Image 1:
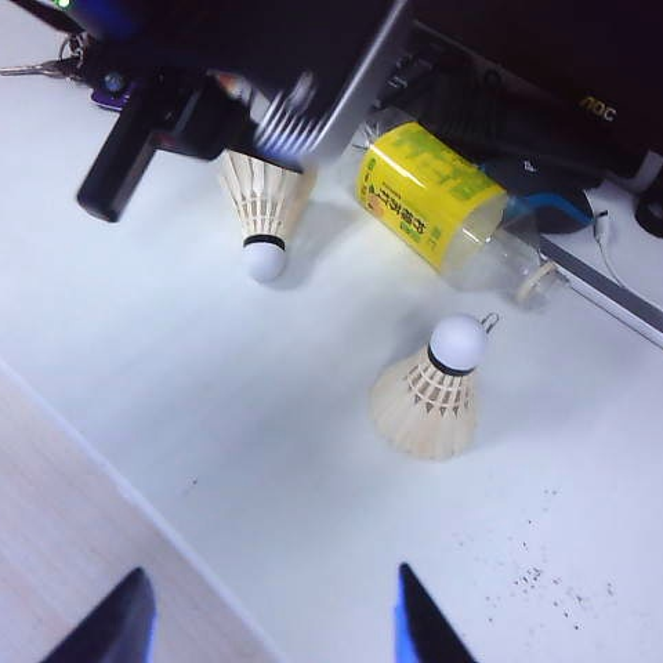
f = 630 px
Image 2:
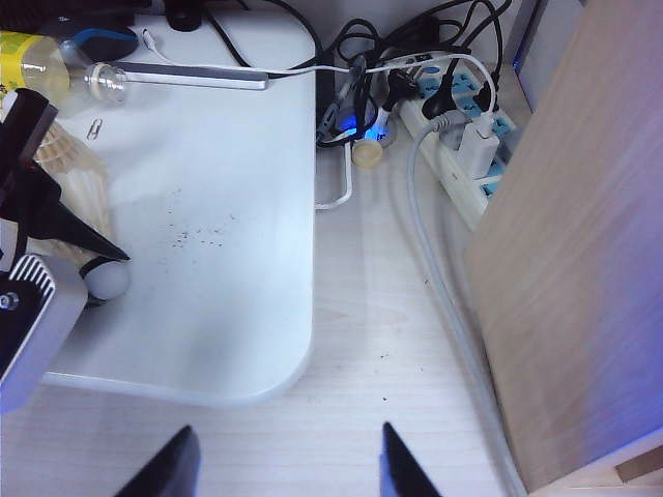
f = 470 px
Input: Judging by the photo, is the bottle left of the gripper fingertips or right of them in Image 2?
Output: left
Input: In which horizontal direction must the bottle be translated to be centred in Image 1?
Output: left
